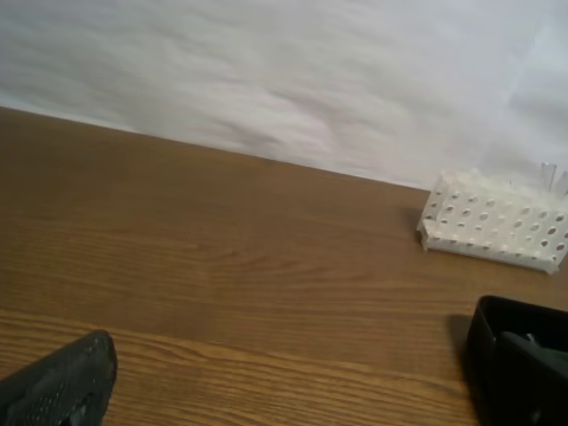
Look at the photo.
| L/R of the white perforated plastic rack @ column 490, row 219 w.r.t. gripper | right |
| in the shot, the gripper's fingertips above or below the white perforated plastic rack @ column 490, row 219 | below |
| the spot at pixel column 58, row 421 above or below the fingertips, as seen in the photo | below |
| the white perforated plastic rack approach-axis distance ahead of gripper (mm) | 354 |
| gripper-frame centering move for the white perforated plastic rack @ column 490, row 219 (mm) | 209 right; 139 down |
